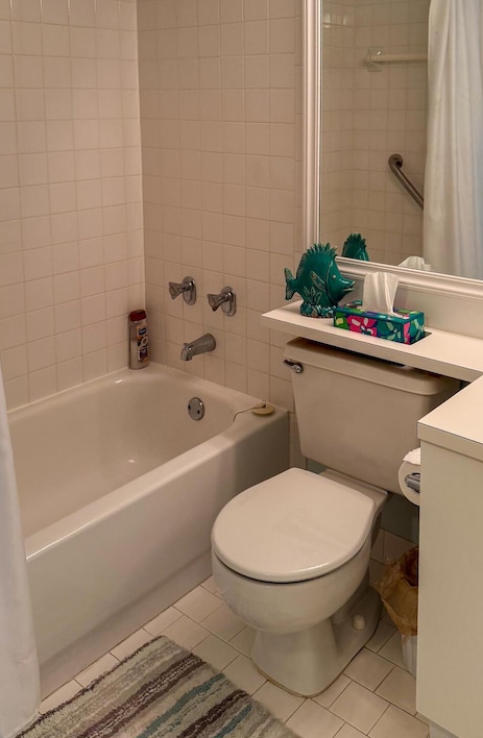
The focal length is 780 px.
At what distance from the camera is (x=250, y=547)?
179cm

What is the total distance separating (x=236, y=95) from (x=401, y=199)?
656mm

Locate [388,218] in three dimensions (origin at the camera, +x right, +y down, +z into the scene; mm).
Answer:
(393, -403, 2057)

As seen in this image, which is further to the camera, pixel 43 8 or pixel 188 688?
pixel 43 8

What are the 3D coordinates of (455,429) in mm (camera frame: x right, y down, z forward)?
(401, 114, 1443)

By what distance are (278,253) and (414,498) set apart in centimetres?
100

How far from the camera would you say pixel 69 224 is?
8.39ft

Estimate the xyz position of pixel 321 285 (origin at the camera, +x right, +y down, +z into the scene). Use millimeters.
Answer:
(214, -224, 2062)

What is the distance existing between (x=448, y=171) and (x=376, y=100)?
293mm

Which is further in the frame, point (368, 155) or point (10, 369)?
point (10, 369)

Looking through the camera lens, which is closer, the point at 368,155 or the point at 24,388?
the point at 368,155

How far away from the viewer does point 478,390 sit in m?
1.60

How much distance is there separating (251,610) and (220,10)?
1.70 m

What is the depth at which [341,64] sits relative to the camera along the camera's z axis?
2066 millimetres

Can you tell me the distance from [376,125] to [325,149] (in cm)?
16

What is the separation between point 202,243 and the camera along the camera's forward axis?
2581mm

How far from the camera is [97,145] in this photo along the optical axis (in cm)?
257

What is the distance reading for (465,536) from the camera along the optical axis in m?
1.49

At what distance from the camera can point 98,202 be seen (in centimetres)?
262

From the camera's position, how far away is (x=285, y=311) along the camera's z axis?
215 centimetres

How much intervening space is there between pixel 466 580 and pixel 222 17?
1.73 metres
